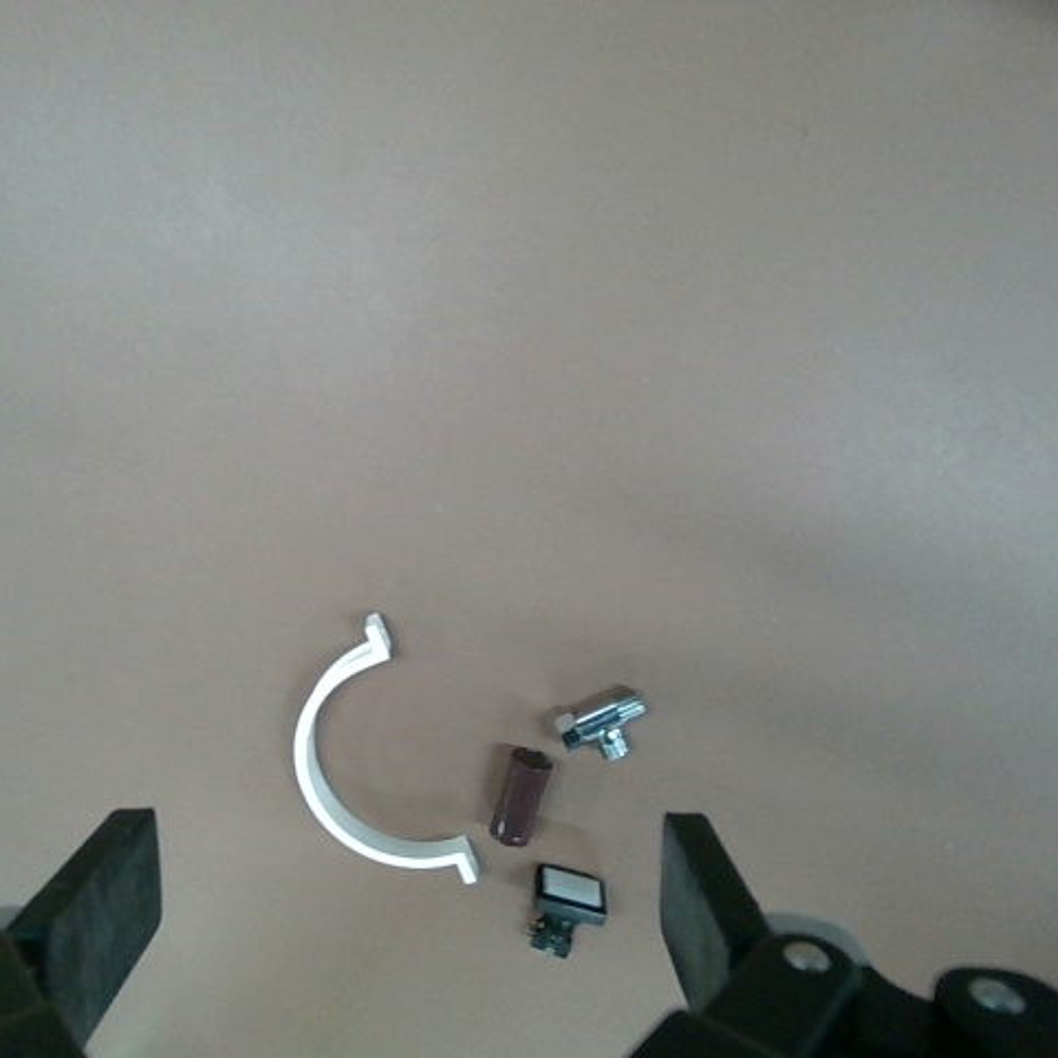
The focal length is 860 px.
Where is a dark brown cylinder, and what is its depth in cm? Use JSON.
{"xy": [527, 776], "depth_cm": 57.0}
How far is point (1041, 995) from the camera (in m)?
0.096
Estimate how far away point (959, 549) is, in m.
0.553
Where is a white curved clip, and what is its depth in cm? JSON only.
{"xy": [371, 843], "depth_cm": 59.5}
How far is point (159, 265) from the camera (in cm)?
54.3
